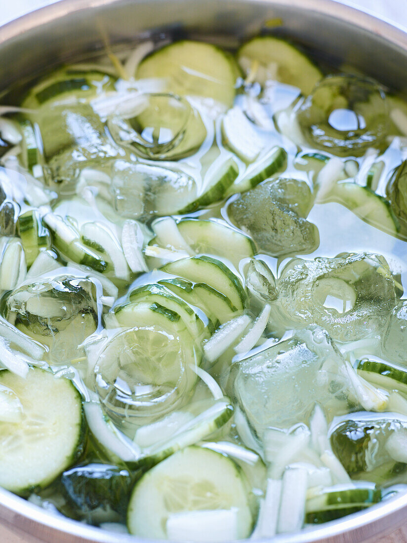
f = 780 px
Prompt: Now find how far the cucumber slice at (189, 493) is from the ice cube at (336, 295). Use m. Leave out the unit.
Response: 0.095

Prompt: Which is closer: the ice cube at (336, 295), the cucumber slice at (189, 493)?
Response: cucumber slice

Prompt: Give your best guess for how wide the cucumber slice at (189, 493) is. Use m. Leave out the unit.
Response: 0.038

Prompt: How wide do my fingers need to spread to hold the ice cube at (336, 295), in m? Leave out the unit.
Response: 0.031

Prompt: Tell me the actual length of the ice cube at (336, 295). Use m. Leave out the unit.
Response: 0.046

